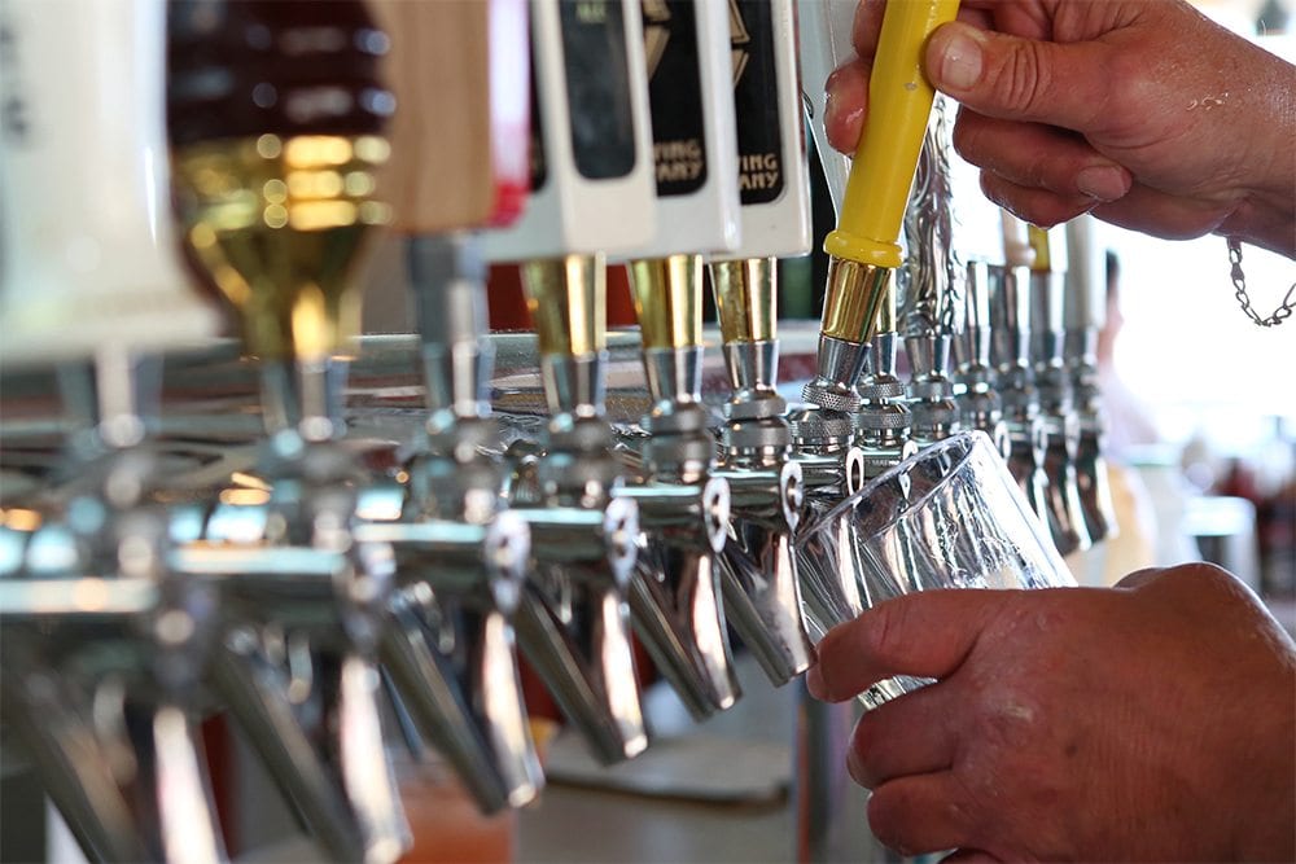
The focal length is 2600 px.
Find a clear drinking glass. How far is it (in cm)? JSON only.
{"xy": [924, 538], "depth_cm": 95.8}
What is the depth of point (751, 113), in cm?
88.3
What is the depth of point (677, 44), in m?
0.836
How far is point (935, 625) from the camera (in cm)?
95.8
